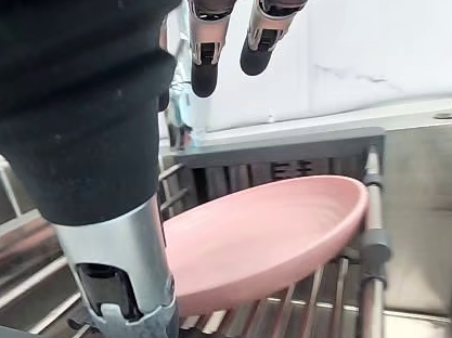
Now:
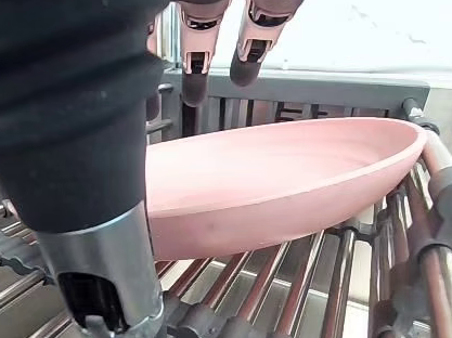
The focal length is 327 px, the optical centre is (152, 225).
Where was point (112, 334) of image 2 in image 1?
on the gripper
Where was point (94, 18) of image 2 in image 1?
on the gripper
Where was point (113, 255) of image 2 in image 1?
moved
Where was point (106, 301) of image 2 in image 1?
on the gripper
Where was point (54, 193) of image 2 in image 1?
on the gripper
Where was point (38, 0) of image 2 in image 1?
on the gripper
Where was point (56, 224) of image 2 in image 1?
on the gripper
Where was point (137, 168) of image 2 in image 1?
on the gripper
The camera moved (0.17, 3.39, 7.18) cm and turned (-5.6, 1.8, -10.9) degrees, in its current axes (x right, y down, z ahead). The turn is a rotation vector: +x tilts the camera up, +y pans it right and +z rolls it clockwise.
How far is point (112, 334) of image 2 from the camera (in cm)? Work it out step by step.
In image 1: it moves with the camera, so can't triangulate
Estimated depth ≈ 7.8 cm
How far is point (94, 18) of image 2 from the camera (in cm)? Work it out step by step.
In image 1: it moves with the camera, so can't triangulate
Estimated depth ≈ 4.3 cm
